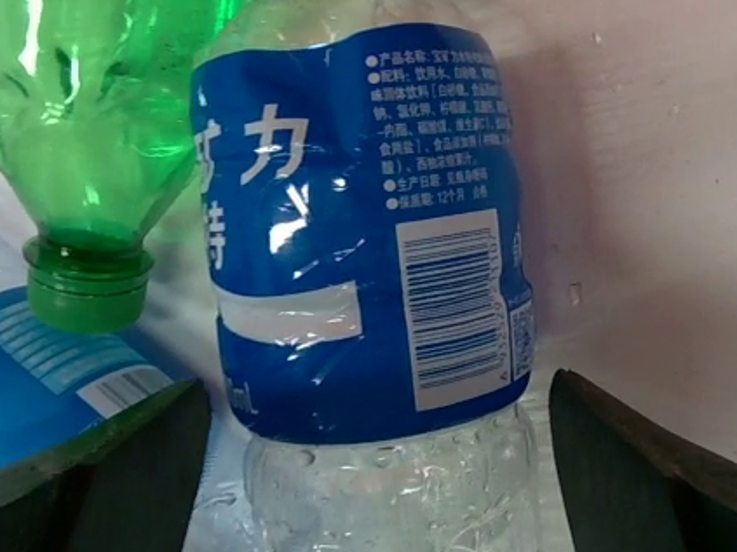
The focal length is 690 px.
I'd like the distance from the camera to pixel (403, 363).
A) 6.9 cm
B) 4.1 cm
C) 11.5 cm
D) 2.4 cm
C
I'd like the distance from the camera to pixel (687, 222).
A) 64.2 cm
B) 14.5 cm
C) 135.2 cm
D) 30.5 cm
B
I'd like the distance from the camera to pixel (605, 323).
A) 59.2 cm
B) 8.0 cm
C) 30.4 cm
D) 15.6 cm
D
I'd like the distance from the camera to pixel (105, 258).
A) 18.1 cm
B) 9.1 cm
A
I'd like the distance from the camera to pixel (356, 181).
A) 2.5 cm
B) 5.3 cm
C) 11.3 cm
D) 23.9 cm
C
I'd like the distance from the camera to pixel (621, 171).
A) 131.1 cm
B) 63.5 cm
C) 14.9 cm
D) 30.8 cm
C
